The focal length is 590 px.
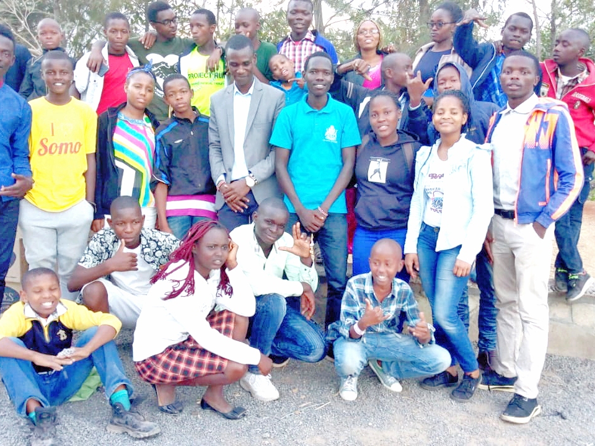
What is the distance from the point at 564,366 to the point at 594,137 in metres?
1.61

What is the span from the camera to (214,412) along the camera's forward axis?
3.33 metres

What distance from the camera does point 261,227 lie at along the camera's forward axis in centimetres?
366

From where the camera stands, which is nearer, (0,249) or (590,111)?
(0,249)

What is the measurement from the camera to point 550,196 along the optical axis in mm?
3294

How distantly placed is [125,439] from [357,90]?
2897 mm

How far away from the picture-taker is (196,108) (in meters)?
4.45

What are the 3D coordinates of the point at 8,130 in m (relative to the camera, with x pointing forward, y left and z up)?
(3.42, 1.68, 0.54)

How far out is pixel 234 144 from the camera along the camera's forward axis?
13.4ft

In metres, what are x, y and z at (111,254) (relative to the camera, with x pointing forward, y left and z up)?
(3.71, 1.17, -0.20)

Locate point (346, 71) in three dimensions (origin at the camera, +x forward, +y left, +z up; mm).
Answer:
(4524, -371, 1158)

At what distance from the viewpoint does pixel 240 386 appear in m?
3.69

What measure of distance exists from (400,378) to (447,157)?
4.60 feet

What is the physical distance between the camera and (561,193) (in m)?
3.22

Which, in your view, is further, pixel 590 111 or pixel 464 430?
pixel 590 111

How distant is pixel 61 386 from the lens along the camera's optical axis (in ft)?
10.6

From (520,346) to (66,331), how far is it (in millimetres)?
2605

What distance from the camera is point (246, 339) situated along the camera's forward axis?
12.0 feet

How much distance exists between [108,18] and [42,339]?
9.02 feet

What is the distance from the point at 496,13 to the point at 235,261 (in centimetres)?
847

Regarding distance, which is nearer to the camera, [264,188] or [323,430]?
[323,430]
